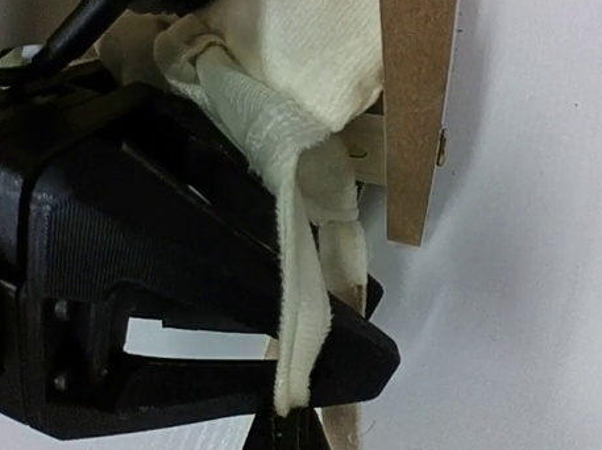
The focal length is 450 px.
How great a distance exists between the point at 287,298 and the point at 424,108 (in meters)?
0.04

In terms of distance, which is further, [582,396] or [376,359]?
[582,396]

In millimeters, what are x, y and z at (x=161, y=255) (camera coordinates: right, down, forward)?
(-22, 5, 71)

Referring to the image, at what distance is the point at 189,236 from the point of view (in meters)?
0.07

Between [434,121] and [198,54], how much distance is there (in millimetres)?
58

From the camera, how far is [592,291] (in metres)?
0.15

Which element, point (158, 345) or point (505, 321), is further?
point (158, 345)

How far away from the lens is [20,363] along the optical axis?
7.4 cm

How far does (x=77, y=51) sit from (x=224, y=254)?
0.05 m

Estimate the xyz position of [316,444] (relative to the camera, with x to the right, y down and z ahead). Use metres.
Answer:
(0.003, 0.041, 0.078)

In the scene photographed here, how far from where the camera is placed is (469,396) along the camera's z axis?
5.81 inches

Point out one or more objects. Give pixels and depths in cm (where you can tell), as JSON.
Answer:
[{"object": "cream cushion tie", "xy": [301, 275]}, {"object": "footboard", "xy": [420, 51], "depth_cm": 7.1}]

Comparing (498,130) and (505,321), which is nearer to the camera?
(505,321)

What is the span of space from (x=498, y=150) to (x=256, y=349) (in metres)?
0.13

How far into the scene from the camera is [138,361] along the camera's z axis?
9.7 cm

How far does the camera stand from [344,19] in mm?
84

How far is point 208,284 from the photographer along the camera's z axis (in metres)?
0.08

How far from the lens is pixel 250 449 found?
0.254 ft
